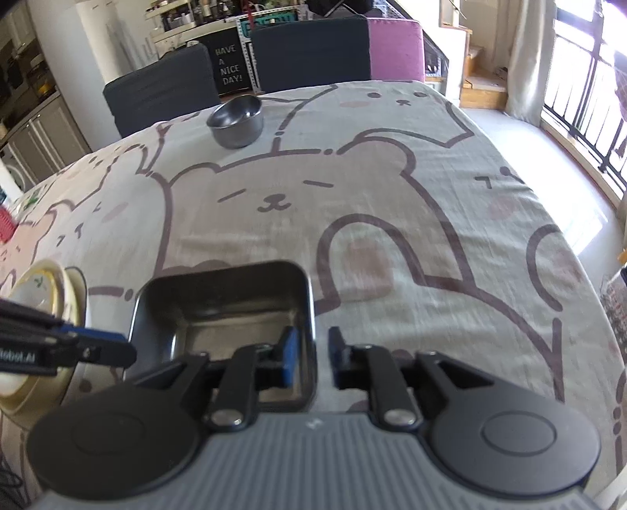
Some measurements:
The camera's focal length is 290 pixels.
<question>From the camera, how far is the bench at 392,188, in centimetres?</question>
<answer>30.2 centimetres</answer>
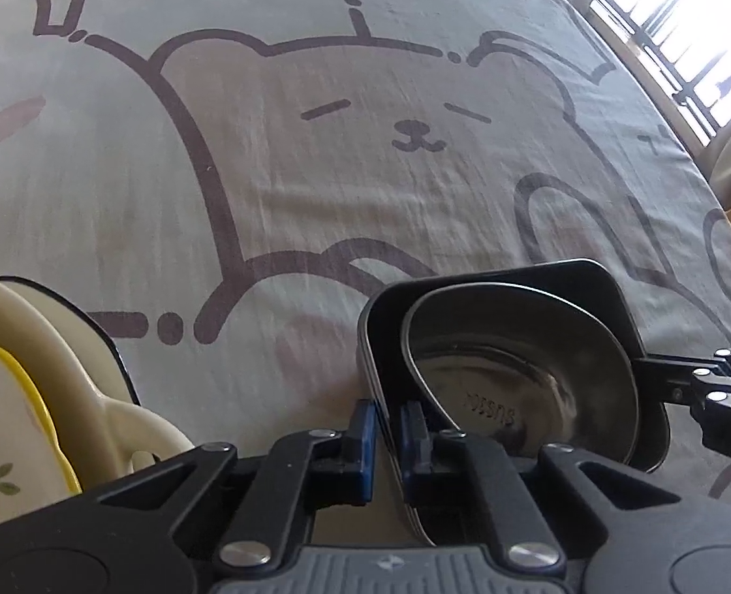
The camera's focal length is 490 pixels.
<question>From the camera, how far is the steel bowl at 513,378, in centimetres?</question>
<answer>20.1 centimetres</answer>
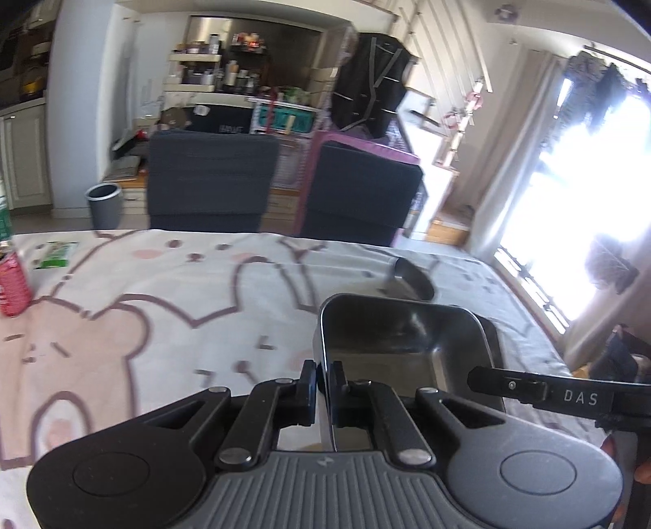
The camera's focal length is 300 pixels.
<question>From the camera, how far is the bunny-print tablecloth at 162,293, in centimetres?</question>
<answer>38.7 centimetres</answer>
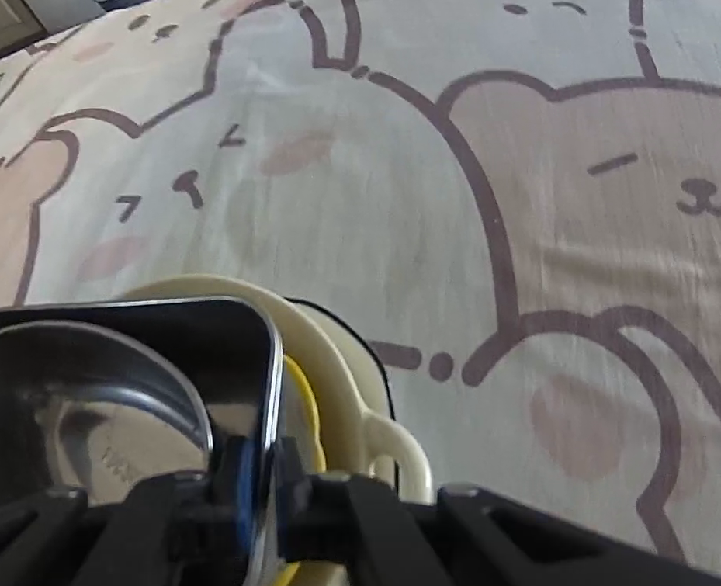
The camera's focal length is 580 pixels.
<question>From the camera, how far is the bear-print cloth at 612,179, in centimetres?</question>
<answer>31.2 centimetres</answer>
